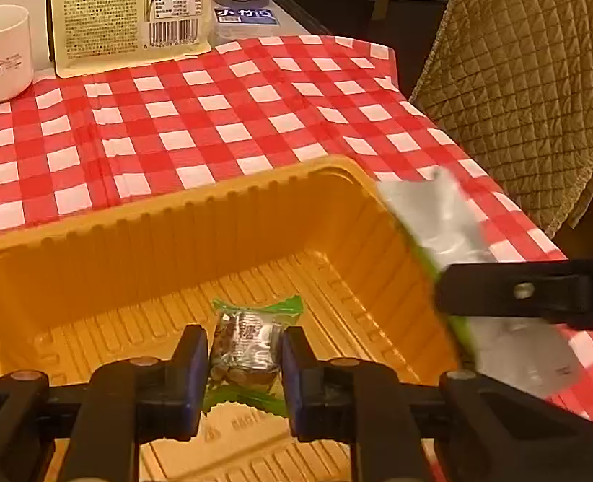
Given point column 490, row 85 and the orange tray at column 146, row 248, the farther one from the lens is point column 490, row 85.
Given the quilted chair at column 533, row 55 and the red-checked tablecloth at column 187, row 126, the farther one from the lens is the quilted chair.
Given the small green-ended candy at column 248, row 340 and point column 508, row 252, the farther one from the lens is point column 508, row 252.
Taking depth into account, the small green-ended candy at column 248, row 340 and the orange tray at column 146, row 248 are 20 centimeters apart.
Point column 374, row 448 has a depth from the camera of 7 centimeters.
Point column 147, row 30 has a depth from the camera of 56 centimeters.
